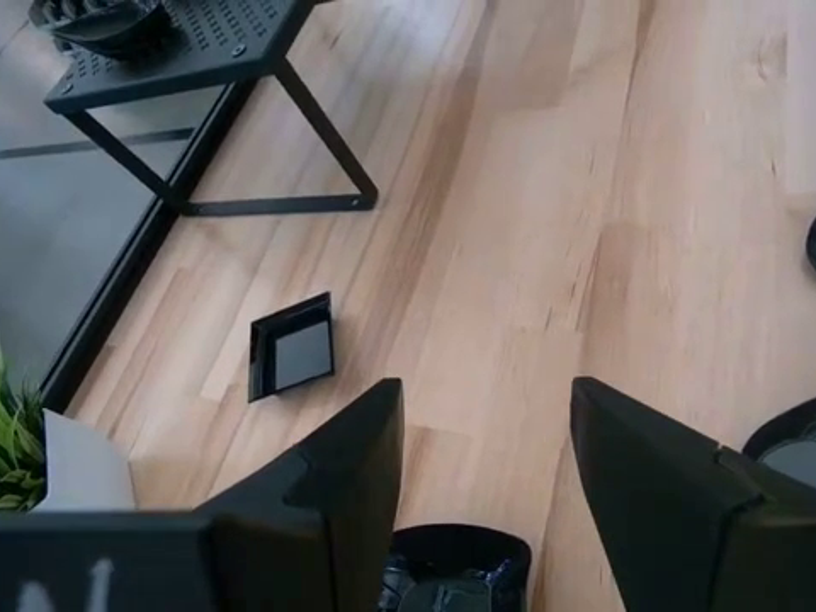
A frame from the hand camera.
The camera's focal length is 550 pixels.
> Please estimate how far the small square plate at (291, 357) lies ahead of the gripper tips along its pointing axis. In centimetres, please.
23.3 centimetres
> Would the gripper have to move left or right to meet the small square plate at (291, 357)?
left
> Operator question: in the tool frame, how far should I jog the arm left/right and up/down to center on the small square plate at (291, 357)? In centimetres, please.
10.9 centimetres to the left, 9.7 centimetres down
